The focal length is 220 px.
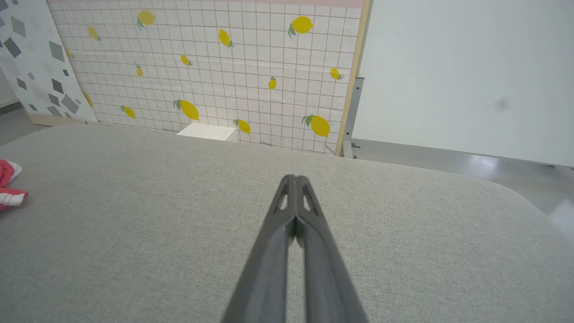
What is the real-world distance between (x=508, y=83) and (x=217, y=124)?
122.4cm

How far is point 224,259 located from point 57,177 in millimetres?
323

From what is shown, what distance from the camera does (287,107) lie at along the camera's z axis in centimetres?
90.6

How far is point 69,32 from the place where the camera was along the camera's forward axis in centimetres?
90.6

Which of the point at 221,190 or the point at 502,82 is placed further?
the point at 502,82

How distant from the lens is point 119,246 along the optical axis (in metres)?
0.243

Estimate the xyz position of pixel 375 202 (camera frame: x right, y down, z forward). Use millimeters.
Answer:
(128, 61, 322)

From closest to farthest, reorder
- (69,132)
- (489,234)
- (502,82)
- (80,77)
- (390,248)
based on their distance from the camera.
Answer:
1. (390,248)
2. (489,234)
3. (69,132)
4. (502,82)
5. (80,77)

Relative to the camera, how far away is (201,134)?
94.6 cm

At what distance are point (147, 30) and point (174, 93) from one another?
250 mm

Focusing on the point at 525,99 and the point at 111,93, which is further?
the point at 111,93

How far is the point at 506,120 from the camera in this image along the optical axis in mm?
926

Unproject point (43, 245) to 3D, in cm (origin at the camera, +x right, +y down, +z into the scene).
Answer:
(-27.8, 9.7, 23.9)

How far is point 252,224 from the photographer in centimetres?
27.5

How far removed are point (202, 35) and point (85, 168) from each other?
2.177ft

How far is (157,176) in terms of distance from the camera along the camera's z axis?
1.147ft

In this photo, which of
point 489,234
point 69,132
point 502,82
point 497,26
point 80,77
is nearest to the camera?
point 489,234

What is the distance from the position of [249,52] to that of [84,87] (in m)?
0.886

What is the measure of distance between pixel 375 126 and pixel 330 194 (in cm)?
83.9

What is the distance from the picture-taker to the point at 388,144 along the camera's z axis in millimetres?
1096

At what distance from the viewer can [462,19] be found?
0.780 meters

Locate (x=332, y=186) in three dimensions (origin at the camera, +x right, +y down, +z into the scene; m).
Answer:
(0.071, 0.041, 0.349)

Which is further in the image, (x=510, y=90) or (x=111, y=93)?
(x=111, y=93)
